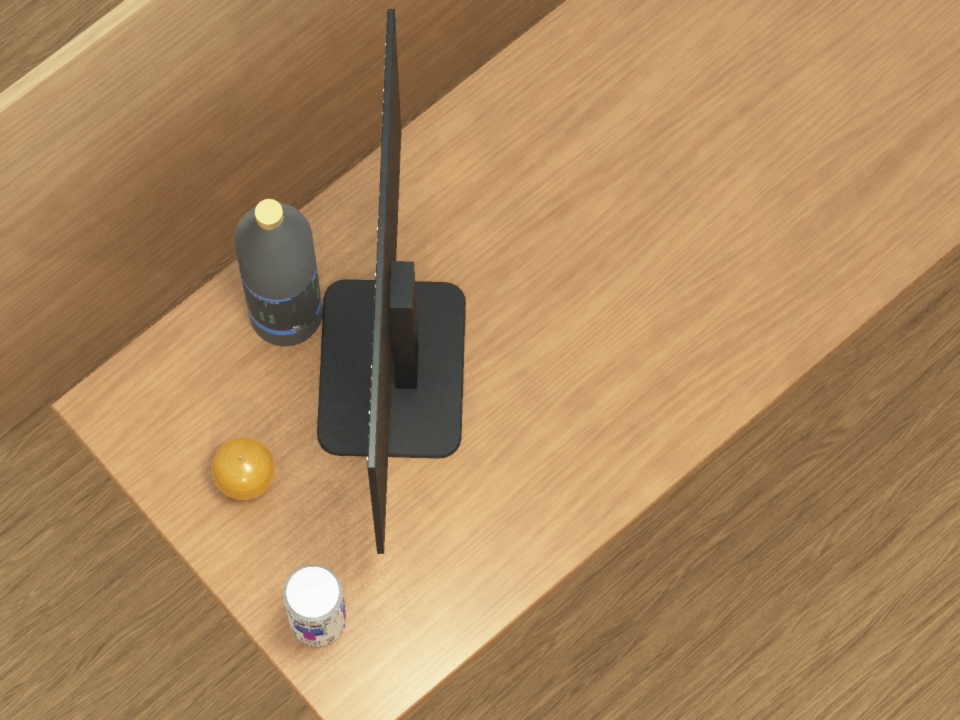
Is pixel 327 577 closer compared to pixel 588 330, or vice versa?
pixel 327 577

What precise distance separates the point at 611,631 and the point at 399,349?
37.63 inches

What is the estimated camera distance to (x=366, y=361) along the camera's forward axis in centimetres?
339.3

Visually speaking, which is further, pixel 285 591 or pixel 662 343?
pixel 662 343

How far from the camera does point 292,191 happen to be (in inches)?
167.36

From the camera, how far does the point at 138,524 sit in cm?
412.7

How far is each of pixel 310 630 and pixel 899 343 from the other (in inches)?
52.63

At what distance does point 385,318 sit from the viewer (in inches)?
120.55

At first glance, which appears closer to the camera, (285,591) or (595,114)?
(285,591)

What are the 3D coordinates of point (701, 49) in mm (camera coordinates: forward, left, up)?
(3543, -274, 384)

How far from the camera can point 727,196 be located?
347.7cm

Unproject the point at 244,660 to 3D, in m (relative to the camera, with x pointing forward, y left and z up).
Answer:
(4.060, 0.334, -0.426)

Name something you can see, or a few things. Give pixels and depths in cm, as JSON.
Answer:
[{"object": "bottle", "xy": [279, 273], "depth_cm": 319.0}, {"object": "can", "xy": [315, 605], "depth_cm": 317.7}]

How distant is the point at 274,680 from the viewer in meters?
4.050

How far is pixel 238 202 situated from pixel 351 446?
0.866 m

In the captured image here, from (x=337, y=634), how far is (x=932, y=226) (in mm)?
877

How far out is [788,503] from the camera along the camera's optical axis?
163.02 inches

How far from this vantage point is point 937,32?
139.84 inches
